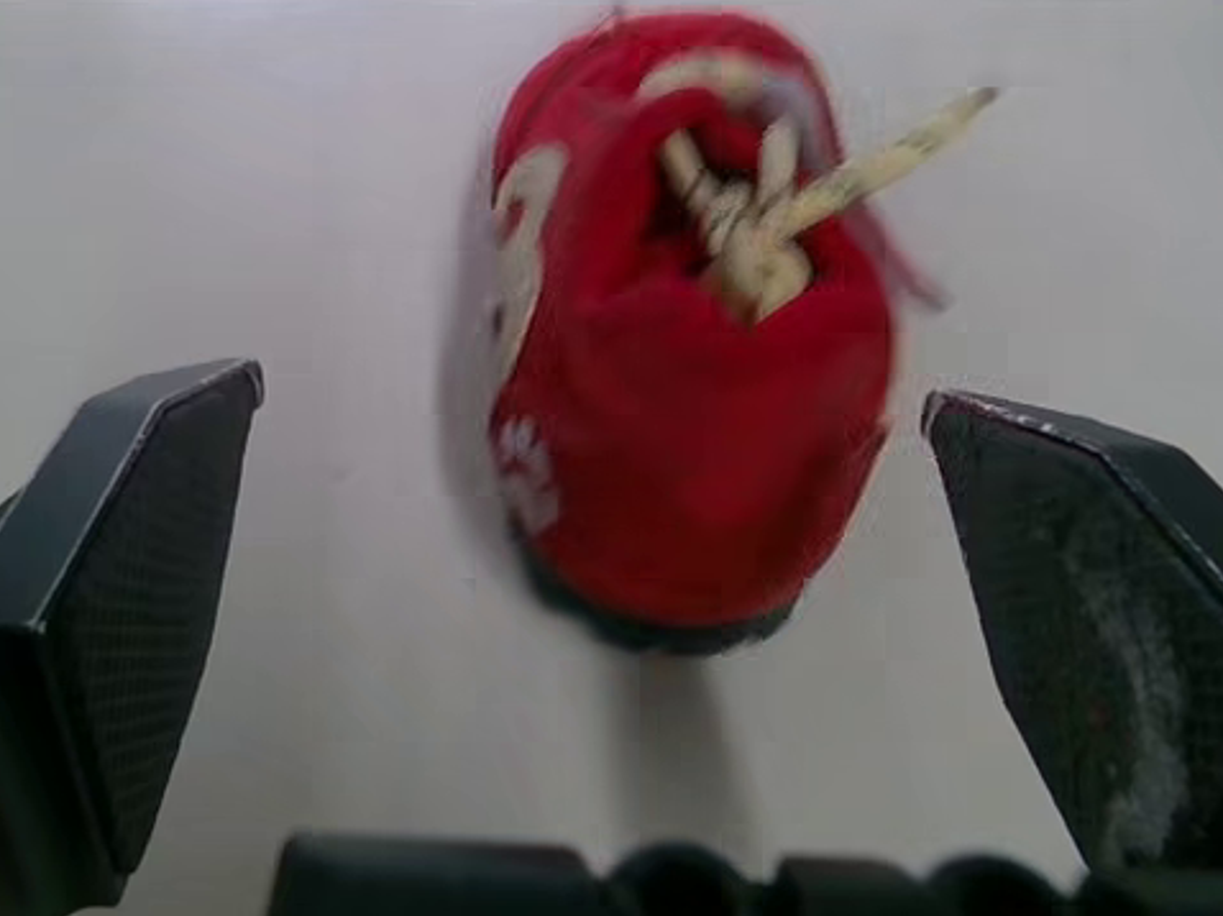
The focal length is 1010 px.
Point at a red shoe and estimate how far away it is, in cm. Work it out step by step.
Pixel: (684, 449)
Edge pixels: (499, 328), (890, 335)
Apparent size = √((890 − 499)² + (335 − 328)²) = 391 px
Physical size ≈ 5.0 cm
Depth = focal length × physical size ÷ apparent size = 1010 × 5.0 ÷ 391 = 12.9 cm
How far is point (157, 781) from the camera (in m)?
0.074
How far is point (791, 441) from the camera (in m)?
0.119
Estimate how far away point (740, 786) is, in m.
0.121
